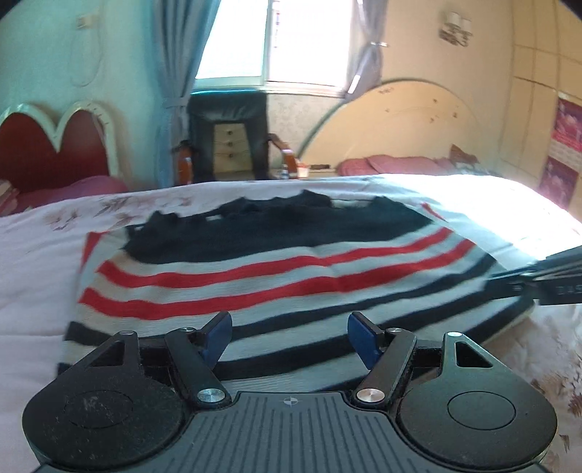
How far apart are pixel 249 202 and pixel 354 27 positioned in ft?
5.66

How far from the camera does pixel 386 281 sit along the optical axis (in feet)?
0.84

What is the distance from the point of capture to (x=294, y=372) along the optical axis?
0.18 m

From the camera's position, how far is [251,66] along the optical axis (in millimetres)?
1359

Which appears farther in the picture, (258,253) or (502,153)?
(502,153)

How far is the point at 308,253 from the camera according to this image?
28.8cm

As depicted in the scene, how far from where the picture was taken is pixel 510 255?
33.7 centimetres

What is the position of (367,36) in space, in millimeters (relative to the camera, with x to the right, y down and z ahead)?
(495, -1404, 1311)

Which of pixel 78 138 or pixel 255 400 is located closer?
pixel 255 400

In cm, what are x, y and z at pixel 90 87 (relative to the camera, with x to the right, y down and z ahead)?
(-115.7, -95.4, 103.4)

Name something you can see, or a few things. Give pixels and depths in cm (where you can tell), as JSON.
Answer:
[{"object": "wide bed", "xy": [43, 232]}, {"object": "black armchair", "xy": [227, 134], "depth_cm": 138.5}]

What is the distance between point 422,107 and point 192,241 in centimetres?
209.0

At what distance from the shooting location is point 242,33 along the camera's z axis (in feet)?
3.97

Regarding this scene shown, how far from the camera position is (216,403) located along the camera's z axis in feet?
0.20

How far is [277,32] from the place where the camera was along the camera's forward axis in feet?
4.12

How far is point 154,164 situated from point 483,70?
9.374 feet

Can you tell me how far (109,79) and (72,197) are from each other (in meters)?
0.71

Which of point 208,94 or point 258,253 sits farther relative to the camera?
point 208,94
